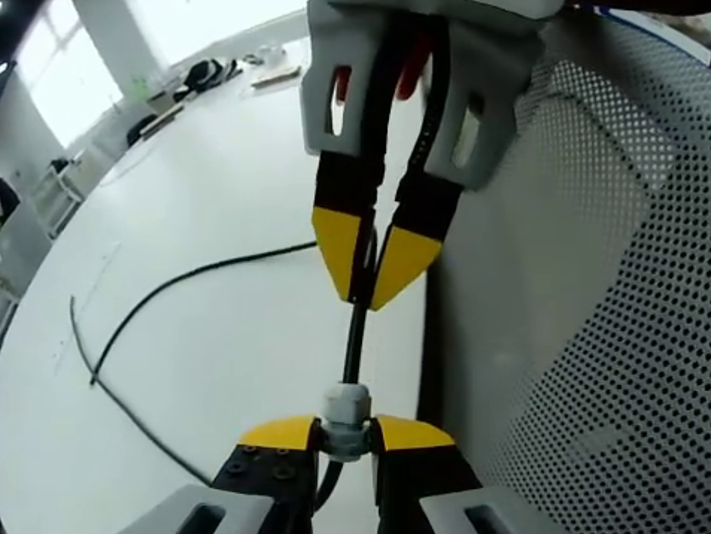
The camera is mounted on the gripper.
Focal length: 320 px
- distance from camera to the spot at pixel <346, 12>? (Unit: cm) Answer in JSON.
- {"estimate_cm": 8.5}
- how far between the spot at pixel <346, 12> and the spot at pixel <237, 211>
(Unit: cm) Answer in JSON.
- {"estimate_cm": 37.8}
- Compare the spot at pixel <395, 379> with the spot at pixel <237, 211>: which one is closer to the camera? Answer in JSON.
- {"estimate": "spot at pixel <395, 379>"}
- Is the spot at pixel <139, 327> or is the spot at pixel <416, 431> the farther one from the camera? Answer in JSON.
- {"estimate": "spot at pixel <139, 327>"}
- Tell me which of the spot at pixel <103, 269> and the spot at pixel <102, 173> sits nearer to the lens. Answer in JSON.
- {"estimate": "spot at pixel <103, 269>"}
